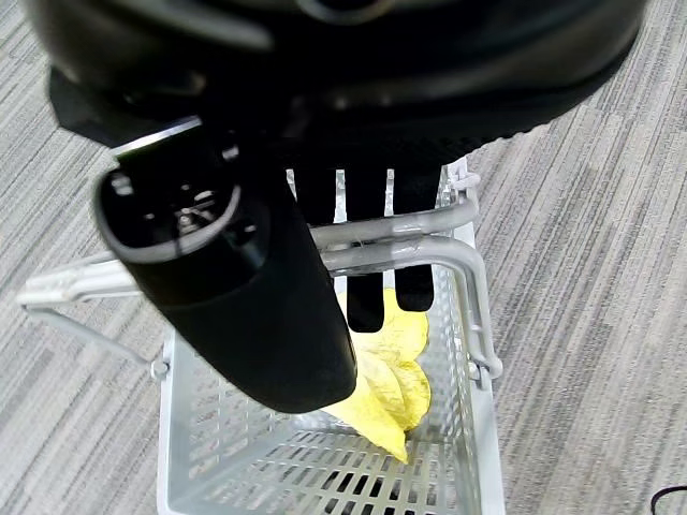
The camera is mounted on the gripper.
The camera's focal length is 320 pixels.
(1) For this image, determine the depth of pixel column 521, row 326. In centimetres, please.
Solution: Estimated at 55.5cm.
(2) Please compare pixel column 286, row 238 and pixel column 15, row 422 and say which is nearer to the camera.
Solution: Pixel column 286, row 238, it seems.
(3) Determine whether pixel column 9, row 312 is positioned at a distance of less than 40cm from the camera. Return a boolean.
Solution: False
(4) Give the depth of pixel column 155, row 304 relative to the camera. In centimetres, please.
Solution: The camera is 6.0cm from pixel column 155, row 304.
